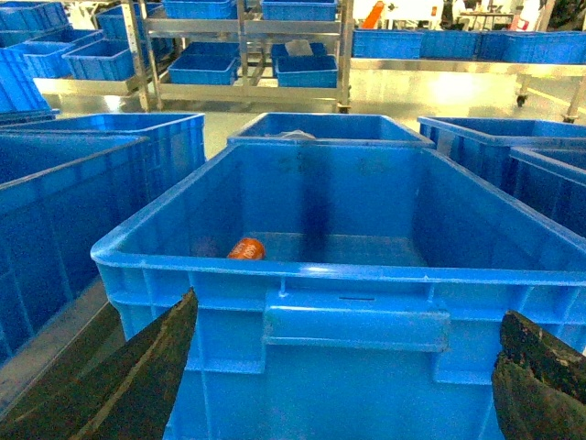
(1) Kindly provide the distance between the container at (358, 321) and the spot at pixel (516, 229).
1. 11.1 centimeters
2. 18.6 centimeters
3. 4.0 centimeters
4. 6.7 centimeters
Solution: 2
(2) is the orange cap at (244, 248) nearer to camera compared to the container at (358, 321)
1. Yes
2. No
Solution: 2
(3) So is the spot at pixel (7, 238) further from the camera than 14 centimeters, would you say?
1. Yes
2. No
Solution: 1
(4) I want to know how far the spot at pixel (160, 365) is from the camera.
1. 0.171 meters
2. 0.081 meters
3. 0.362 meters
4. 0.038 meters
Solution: 2
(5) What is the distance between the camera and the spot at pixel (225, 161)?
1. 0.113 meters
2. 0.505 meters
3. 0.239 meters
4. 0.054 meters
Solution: 2
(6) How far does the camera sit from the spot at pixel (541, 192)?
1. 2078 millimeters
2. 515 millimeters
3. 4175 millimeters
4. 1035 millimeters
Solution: 2
